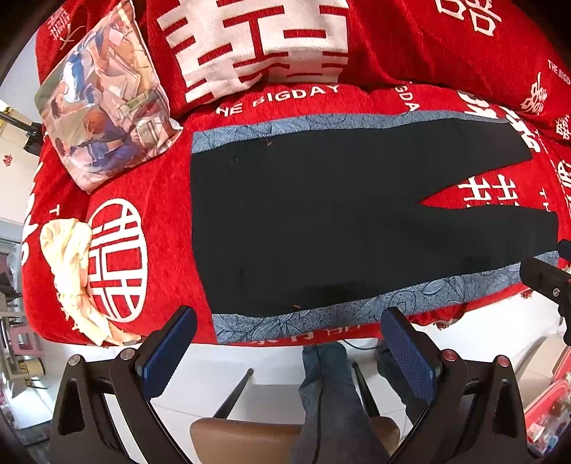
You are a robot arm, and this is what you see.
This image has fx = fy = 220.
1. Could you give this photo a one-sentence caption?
A dark garment with greyish edges lies spread out on a cloth-covered surface between two black robotic grippers.
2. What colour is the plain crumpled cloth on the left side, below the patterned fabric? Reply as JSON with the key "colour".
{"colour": "cream"}
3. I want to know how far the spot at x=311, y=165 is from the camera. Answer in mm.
305 mm.
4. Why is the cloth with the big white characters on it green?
It's red, not green.
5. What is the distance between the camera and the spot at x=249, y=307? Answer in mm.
294 mm.
